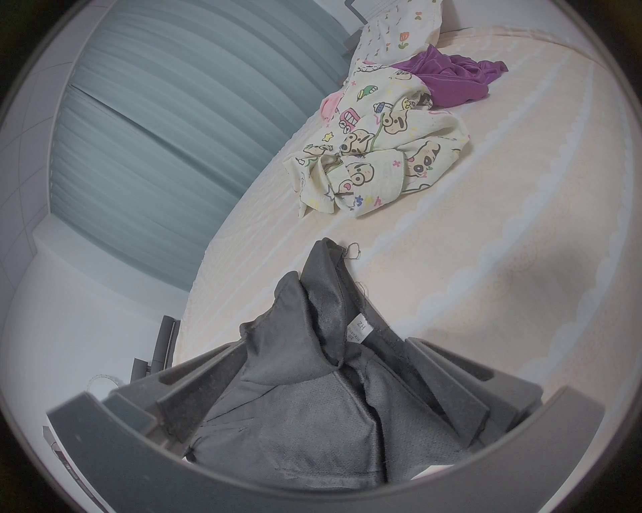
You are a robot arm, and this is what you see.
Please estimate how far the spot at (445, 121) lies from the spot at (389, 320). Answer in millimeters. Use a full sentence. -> The direct distance between the spot at (445, 121) and the spot at (389, 320) works out to 193 mm.
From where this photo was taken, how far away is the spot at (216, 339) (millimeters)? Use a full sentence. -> From the viewpoint of this photo, the spot at (216, 339) is 355 mm away.
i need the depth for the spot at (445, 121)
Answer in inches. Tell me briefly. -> The spot at (445, 121) is at a depth of 4.6 in.
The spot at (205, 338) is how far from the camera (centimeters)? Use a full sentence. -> In camera coordinates, the spot at (205, 338) has a depth of 41.8 cm.
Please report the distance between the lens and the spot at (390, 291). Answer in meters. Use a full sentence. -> From the viewpoint of this photo, the spot at (390, 291) is 0.138 m away.
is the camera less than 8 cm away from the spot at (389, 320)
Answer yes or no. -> No
